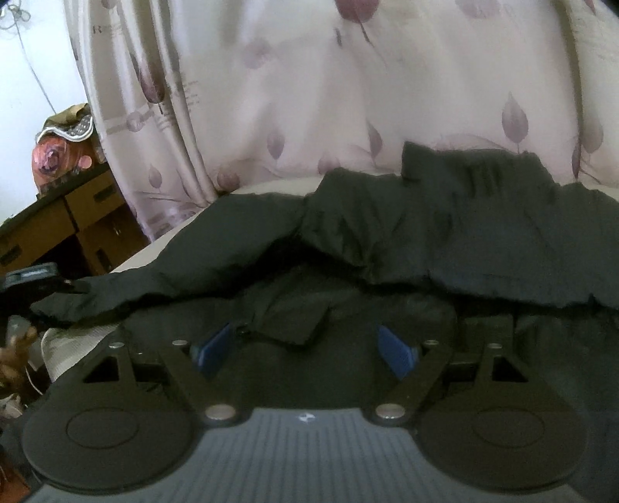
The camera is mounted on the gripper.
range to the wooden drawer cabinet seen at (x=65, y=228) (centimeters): 78
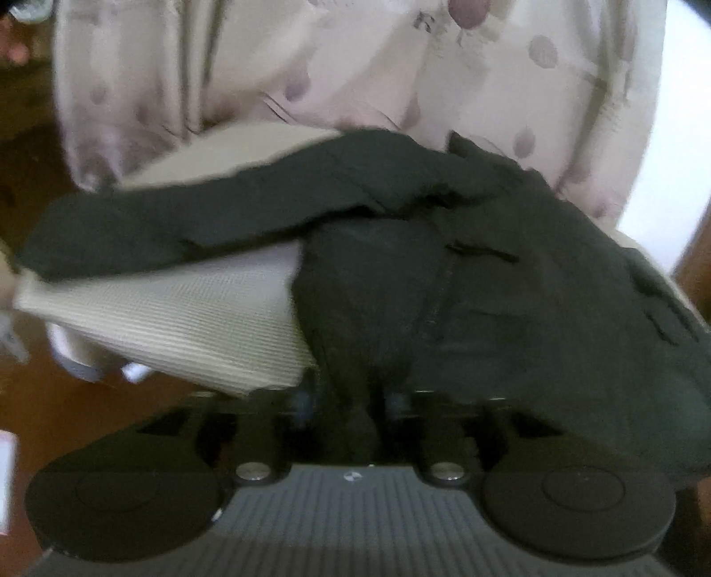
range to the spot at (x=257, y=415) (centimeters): 8
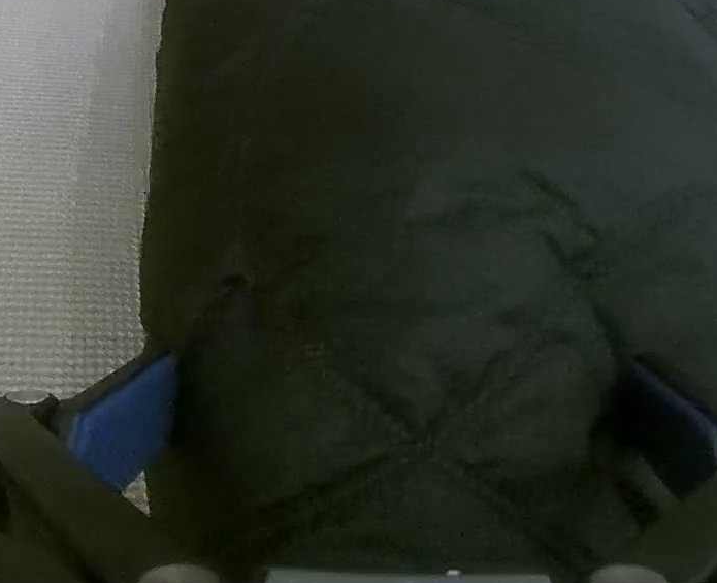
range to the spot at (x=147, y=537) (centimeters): 7
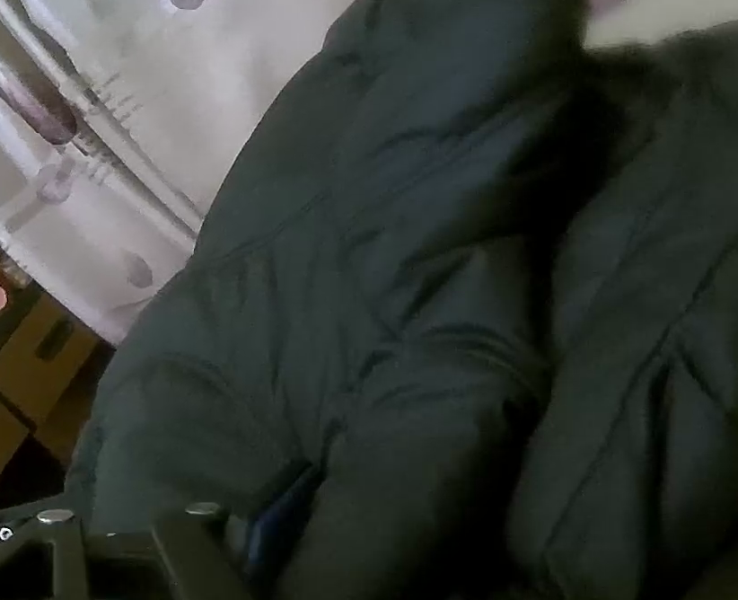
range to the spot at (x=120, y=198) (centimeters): 96
